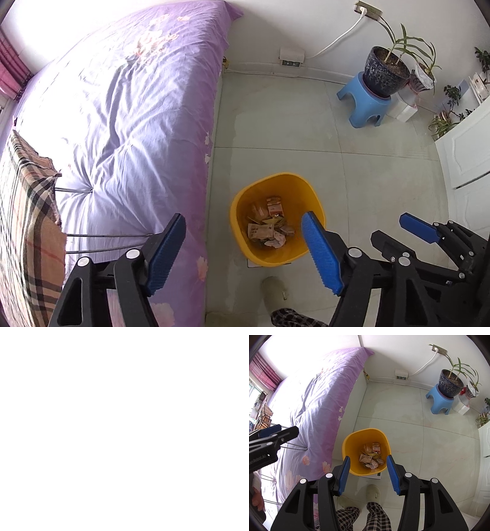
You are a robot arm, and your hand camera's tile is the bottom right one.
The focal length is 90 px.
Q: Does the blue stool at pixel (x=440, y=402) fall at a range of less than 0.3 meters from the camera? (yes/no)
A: no
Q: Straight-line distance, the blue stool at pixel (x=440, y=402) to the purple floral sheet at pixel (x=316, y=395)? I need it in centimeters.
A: 100.1 centimeters or so.
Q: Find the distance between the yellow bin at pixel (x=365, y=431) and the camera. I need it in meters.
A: Approximately 0.460 meters.
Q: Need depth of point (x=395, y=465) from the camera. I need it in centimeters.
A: It's roughly 10.1 centimeters from the lens.
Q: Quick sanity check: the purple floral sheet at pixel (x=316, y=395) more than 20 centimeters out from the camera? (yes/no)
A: yes
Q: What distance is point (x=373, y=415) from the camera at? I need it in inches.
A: It's 35.2 inches away.
